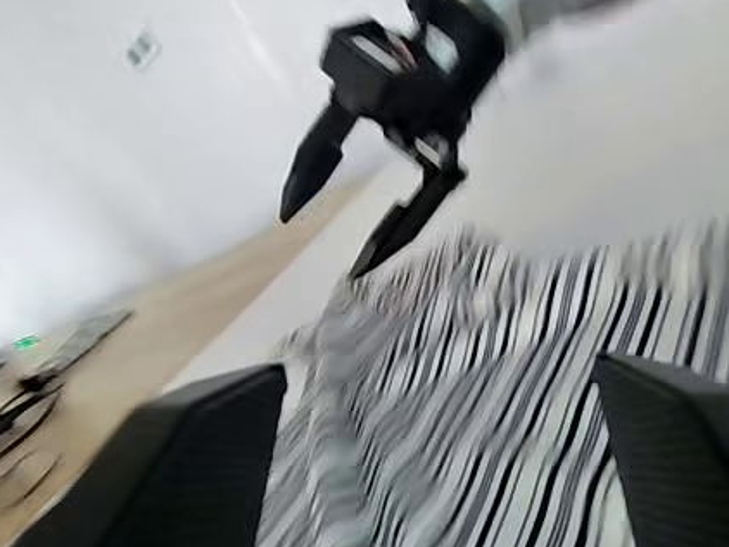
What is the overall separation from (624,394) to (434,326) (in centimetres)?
25.7

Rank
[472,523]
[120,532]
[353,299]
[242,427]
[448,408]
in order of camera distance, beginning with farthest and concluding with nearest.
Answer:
[353,299]
[448,408]
[472,523]
[242,427]
[120,532]

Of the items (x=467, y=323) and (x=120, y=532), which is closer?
(x=120, y=532)

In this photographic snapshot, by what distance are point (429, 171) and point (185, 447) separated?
0.887ft

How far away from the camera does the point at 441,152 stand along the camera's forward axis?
1.008ft

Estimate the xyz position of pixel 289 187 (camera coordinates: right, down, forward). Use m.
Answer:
(-0.044, -0.050, 0.330)

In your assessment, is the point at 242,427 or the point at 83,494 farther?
the point at 242,427

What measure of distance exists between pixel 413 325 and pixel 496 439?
145 mm

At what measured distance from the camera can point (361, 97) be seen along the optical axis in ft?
0.892

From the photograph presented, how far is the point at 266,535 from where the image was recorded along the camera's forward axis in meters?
0.243

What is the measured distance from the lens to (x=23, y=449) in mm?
610

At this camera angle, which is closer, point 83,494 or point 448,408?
point 83,494

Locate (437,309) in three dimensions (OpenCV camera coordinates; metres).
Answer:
(0.051, 0.025, 0.361)

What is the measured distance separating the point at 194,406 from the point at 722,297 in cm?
23.4

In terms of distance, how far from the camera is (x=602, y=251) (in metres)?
0.313

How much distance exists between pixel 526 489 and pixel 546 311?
0.124m

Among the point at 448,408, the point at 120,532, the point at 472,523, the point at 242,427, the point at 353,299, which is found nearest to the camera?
the point at 120,532

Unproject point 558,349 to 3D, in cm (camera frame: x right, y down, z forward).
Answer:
(9.6, 3.7, 25.0)

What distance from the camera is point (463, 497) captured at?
0.199 metres

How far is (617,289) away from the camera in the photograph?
267 millimetres

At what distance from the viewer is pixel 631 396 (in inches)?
3.20

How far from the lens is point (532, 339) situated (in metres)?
0.268

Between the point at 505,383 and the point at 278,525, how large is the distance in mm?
132
